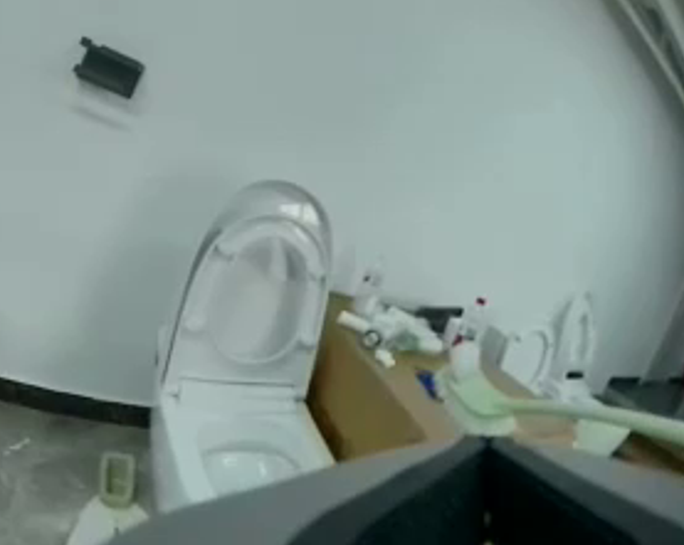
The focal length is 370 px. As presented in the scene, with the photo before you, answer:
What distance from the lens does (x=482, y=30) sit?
4.167 ft

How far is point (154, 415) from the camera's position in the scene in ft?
3.254

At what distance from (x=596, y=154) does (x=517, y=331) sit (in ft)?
3.949

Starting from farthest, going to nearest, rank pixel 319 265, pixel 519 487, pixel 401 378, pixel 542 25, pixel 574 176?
pixel 574 176 → pixel 542 25 → pixel 319 265 → pixel 401 378 → pixel 519 487

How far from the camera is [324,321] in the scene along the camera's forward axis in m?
1.193

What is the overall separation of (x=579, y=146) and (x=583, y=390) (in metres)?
1.553

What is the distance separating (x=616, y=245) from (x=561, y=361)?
980mm

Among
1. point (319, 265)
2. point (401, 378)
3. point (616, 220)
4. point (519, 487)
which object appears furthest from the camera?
point (616, 220)

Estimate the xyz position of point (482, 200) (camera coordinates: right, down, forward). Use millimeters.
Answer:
(610, -325, 1548)

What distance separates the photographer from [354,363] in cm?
99.0

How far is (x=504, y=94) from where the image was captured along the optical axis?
1.408 metres

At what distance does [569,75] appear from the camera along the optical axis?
1.482 meters

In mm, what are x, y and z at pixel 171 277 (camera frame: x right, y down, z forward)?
(-539, 17, 1217)

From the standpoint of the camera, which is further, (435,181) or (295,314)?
(435,181)

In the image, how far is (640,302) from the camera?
246.7 cm

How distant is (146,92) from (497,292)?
164.9cm

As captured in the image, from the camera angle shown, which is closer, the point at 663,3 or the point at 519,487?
the point at 519,487

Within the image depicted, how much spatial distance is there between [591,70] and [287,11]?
158.3cm

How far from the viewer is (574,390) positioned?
6.203 feet

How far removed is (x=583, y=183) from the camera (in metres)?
1.755

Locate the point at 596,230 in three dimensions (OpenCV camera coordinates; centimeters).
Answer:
(155.7, -26.8, 192.7)

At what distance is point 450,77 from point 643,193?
1.889 metres

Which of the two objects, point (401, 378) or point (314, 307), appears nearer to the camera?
point (401, 378)
